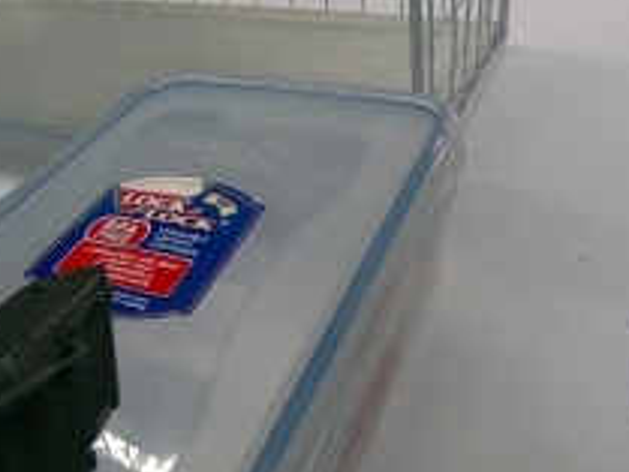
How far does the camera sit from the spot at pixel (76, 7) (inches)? 19.2 in
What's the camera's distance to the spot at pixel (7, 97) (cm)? 38.5 cm
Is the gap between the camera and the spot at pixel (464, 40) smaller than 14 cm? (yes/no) no
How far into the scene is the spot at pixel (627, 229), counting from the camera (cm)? 25.8 cm
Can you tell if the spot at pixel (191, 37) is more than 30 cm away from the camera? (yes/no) yes
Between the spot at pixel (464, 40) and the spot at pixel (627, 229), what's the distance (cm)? 15.0 cm
